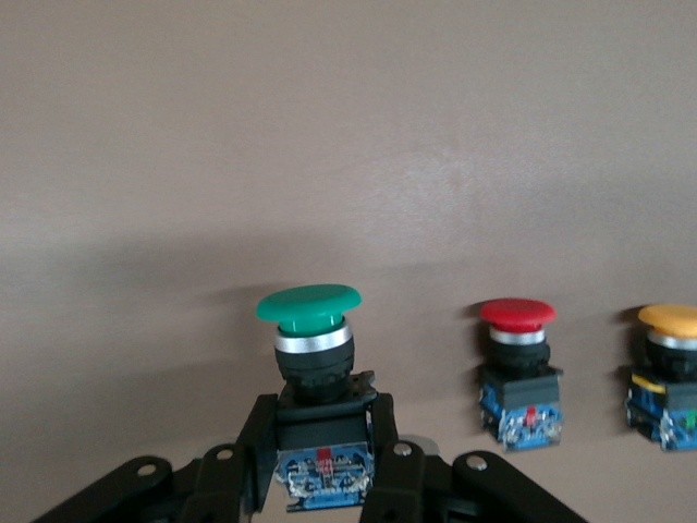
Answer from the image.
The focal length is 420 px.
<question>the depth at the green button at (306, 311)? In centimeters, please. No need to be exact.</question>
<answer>That's 15 cm.</answer>
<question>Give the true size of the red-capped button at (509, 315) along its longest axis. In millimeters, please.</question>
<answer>Probably 38 mm.</answer>
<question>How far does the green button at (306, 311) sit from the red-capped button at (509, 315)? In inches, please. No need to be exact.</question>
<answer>That's roughly 5 in.</answer>
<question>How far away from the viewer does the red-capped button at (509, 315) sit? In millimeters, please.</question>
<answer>It's roughly 224 mm from the lens.</answer>
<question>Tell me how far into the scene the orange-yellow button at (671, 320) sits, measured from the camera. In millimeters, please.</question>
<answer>234 mm, roughly.</answer>
